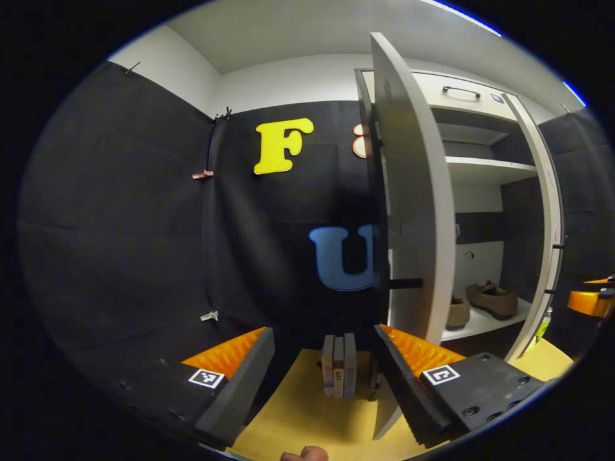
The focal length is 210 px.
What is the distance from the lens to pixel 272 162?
92.9 cm

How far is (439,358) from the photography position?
0.243 feet

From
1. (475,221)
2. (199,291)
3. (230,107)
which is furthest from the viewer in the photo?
(230,107)

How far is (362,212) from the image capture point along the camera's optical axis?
859 millimetres

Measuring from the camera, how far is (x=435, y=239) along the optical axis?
126 mm

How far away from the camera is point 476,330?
305mm

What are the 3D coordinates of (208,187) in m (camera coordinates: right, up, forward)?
(-0.494, 0.243, 0.915)

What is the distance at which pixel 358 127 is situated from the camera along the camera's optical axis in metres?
0.88

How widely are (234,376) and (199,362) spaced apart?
1.00 inches

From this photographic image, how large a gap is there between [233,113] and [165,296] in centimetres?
117.9

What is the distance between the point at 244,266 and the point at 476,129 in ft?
3.67

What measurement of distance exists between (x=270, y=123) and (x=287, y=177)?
38.6cm

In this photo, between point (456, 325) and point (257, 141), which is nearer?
point (456, 325)

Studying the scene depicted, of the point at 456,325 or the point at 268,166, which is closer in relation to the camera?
the point at 456,325

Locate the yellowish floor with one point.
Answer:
(308, 410)

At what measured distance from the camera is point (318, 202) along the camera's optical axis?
0.89m

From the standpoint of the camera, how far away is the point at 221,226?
3.039 feet

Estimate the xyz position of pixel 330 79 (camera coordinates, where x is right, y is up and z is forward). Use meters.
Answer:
(0.114, 1.040, 0.905)
